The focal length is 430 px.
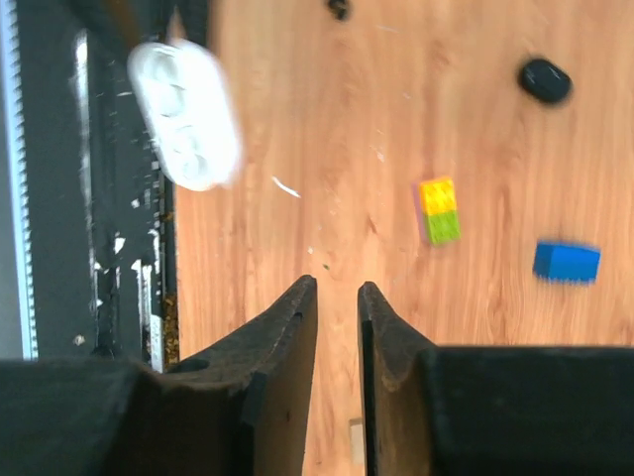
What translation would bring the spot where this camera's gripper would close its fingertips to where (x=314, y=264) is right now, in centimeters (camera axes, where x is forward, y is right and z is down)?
(31.3, -0.9, 1.1)

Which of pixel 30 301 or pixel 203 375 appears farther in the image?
pixel 30 301

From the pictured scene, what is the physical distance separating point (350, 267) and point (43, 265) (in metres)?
0.30

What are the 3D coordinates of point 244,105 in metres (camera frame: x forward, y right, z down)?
(0.433, -0.072, -0.133)

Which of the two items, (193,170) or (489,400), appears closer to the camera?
(489,400)

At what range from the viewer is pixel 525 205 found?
47.9 centimetres

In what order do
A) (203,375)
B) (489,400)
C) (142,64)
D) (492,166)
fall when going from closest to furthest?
(489,400) → (203,375) → (142,64) → (492,166)

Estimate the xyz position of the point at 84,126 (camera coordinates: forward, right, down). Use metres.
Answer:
(0.418, -0.219, -0.105)

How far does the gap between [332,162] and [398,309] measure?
0.598 feet

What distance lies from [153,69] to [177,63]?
1.2cm

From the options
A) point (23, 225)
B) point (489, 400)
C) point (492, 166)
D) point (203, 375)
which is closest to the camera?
point (489, 400)

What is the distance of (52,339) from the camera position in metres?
0.44

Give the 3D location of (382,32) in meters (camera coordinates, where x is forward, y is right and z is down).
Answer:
(0.436, 0.069, -0.214)

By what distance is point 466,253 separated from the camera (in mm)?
480

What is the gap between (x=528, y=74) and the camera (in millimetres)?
438

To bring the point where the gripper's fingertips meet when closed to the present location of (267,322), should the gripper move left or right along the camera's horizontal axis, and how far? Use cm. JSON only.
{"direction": "left", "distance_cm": 1.9}

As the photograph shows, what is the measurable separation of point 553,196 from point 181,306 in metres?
0.44

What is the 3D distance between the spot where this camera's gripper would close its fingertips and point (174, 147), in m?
0.11

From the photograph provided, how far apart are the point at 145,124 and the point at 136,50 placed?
0.802ft

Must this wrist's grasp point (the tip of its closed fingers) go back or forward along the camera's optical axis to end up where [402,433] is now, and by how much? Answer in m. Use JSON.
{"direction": "back", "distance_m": 0.100}

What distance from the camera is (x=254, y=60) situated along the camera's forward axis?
0.43 m

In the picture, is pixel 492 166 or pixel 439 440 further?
pixel 492 166

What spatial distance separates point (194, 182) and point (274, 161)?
0.24m

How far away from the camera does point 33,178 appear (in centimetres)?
42.0

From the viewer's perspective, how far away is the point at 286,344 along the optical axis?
0.09 meters

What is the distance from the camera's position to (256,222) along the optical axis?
450 mm

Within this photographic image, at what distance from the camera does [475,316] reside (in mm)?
492
